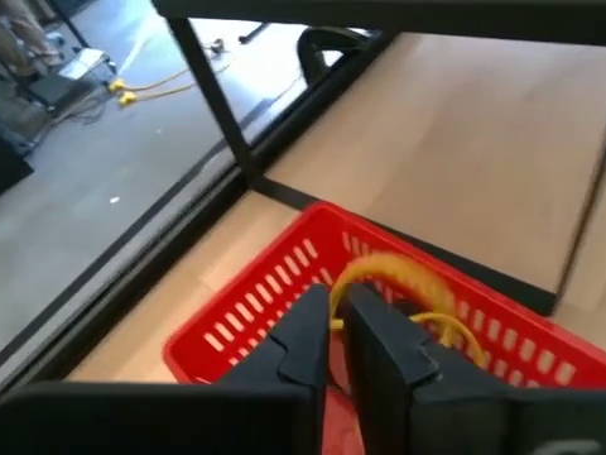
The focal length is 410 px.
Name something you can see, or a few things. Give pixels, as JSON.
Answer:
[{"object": "yellow rubber band", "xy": [390, 268]}]

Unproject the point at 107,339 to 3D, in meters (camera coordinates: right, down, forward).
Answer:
(-0.134, 0.077, 0.276)

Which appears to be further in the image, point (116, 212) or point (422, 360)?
point (116, 212)

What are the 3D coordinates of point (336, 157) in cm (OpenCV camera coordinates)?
(2.7, -5.6, 32.8)

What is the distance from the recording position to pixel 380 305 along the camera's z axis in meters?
0.090

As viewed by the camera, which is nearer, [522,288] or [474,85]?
[522,288]

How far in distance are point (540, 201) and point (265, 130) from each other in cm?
21.0

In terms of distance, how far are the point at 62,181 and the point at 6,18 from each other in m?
1.249

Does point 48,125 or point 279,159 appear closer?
point 279,159

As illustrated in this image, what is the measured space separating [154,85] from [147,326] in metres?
2.593

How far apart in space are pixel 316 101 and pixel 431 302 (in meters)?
0.237

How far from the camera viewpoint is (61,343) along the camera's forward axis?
0.264 metres

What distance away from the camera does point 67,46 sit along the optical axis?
3.027 m

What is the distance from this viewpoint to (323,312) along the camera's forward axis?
0.085 metres

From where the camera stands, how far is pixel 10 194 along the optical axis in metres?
2.190

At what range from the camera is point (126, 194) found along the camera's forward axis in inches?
73.47

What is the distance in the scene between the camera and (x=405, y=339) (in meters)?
0.073

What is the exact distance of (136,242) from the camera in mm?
1624
